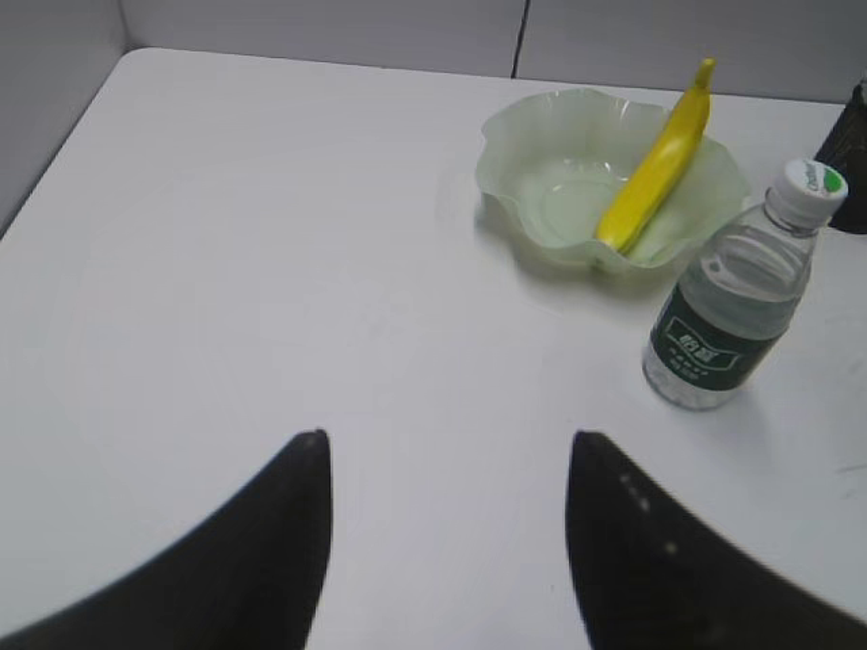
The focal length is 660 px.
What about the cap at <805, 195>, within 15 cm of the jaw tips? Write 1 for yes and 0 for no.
0
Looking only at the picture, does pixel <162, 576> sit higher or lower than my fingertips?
lower
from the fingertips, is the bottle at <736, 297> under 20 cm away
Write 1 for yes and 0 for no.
0
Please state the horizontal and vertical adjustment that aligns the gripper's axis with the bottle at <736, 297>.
right: 16.0 cm / down: 5.3 cm
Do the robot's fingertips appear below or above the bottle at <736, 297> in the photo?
below
